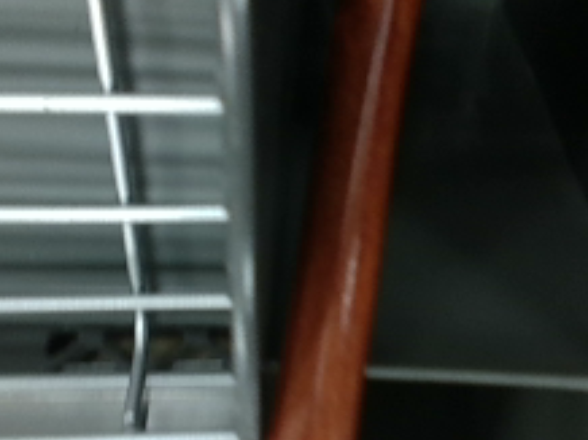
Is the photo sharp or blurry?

Somewhat blurry

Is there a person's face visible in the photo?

No, there is no face in view.

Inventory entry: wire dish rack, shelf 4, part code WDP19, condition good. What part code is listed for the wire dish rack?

WDP19

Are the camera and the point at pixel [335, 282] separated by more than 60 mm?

yep

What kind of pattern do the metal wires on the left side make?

Evenly spaced horizontal bars

